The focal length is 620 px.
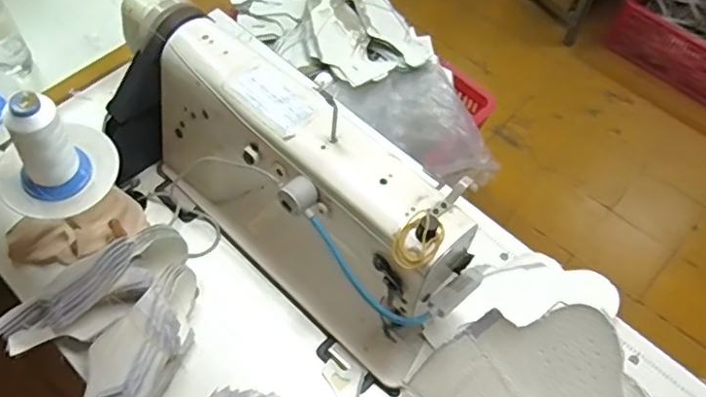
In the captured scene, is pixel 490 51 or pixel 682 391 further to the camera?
pixel 490 51

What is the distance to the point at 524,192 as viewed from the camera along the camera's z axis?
1.765 metres

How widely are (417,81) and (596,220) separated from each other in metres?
0.819

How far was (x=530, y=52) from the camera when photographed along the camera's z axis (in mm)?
1896

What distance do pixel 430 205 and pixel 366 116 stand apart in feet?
1.673

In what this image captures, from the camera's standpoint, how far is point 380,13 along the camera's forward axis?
120.9cm

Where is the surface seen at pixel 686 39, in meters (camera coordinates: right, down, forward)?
(0.942, -0.449, 1.855)

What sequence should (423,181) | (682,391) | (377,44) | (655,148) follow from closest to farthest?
1. (423,181)
2. (682,391)
3. (377,44)
4. (655,148)

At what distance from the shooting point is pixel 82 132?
0.671 meters

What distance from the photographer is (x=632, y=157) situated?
179.2 centimetres

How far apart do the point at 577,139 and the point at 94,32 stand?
1316 mm

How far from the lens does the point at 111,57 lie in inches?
37.36

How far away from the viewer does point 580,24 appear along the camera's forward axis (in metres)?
1.914

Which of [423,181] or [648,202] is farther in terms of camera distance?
[648,202]

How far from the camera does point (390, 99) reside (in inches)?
44.87

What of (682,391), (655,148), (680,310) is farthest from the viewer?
(655,148)

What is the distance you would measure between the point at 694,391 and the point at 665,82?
1370 millimetres

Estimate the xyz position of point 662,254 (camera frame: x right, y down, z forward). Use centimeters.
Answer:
(79.7, 14.8, 165.2)

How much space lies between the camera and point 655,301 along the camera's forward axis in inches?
63.73

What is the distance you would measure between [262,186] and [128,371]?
0.315 metres

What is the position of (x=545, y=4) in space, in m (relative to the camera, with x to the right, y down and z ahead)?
(0.592, -0.599, 1.998)

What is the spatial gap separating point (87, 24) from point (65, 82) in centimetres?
10.6
